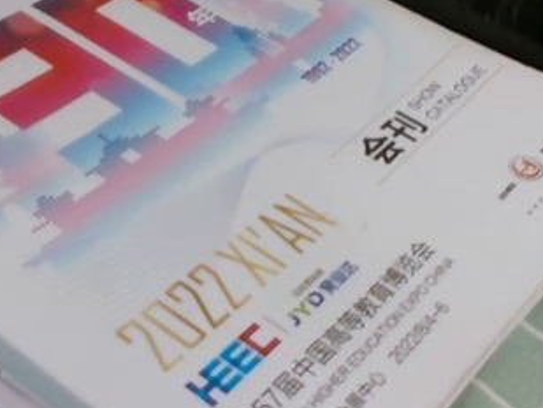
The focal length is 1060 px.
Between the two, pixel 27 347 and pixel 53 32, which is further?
pixel 53 32

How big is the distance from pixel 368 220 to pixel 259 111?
0.198 feet

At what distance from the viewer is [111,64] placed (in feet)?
1.22

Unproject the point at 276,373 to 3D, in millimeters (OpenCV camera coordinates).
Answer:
(1, 45, 280)

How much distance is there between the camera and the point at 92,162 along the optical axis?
33.4 cm

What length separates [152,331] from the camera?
286 mm

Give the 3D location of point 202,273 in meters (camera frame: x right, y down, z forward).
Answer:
(-0.020, 0.020, 0.304)

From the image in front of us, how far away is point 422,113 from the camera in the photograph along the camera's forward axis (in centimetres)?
37.0

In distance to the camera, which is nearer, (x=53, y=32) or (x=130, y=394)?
(x=130, y=394)

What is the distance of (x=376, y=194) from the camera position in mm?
338

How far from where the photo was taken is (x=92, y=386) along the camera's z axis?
27.0cm

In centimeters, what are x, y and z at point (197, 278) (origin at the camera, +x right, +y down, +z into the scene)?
(-2.1, 2.1, 30.2)

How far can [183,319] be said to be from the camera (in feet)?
0.95

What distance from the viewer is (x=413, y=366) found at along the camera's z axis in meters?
0.29

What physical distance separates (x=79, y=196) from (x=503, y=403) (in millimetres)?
169

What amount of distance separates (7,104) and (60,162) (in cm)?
3.4

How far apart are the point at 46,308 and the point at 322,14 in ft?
0.58

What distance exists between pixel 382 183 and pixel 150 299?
90mm

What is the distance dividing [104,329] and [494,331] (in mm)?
109

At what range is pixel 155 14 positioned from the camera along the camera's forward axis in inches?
15.61
